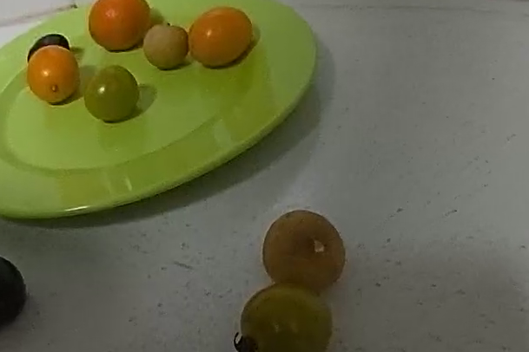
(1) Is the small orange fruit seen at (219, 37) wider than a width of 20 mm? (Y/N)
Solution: Y
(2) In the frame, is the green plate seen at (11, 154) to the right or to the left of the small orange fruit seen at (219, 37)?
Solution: left
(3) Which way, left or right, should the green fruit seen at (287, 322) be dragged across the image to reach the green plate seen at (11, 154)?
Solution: left
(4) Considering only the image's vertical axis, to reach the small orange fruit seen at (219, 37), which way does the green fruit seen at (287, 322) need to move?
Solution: up
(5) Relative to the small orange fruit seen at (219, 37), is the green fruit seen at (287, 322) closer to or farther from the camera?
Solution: closer
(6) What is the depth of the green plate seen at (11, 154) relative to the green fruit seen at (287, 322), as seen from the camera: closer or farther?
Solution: farther
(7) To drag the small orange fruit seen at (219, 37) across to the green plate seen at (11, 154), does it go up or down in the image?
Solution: down
